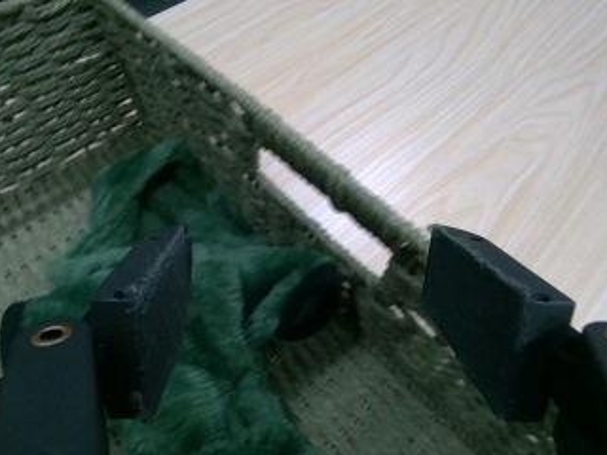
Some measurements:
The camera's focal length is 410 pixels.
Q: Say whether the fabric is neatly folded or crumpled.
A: It's crumpled.
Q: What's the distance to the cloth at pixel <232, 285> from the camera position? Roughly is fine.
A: 17 cm.
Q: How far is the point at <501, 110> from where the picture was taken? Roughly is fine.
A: 36 cm.
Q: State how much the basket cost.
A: Can't tell from the photo.
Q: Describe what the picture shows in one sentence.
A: A dark gripper's two fingers are over a woven green basket with a crumpled, fuzzy dark green cloth inside, on a light wood-grain surface.
